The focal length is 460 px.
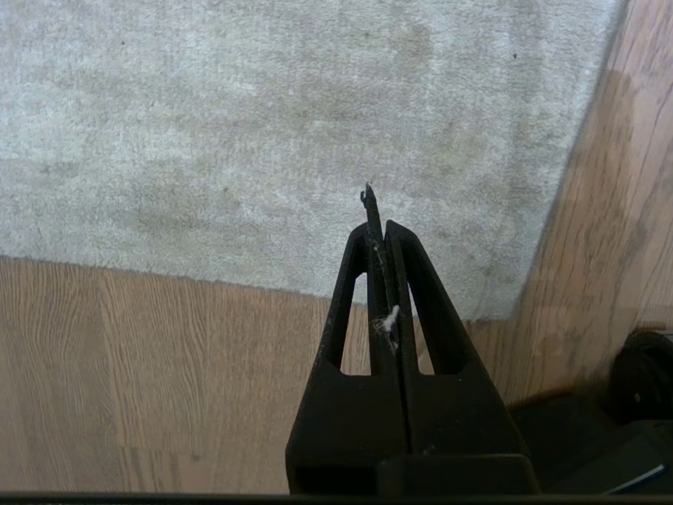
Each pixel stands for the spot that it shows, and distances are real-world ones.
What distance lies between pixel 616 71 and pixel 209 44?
0.378m

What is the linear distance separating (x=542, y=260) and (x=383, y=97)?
0.247 metres

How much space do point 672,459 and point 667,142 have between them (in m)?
0.292

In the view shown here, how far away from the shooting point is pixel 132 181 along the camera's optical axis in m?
0.477

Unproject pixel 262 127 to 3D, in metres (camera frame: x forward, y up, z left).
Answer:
(0.448, 0.122, 0.071)

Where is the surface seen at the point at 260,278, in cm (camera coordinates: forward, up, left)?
(51.2, -2.9, 8.4)

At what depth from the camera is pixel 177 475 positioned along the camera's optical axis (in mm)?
650

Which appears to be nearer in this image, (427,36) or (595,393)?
(427,36)

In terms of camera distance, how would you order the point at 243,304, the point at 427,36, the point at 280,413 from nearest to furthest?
the point at 427,36 < the point at 243,304 < the point at 280,413

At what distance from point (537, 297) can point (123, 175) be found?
468 mm

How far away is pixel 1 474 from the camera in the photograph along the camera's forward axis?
669mm

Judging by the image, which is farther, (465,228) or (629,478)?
(465,228)

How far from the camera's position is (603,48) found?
15.92 inches

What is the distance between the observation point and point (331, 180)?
0.465m

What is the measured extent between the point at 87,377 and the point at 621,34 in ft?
2.321

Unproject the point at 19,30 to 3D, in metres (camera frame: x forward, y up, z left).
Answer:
(0.429, 0.206, 0.294)

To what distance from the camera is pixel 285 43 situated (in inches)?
16.48

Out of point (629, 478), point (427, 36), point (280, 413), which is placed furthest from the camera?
point (280, 413)

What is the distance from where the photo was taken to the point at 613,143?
0.446 meters

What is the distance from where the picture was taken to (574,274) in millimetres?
501

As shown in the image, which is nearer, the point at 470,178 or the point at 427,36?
the point at 427,36

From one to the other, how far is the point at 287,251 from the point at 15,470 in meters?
0.550

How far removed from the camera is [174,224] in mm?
493
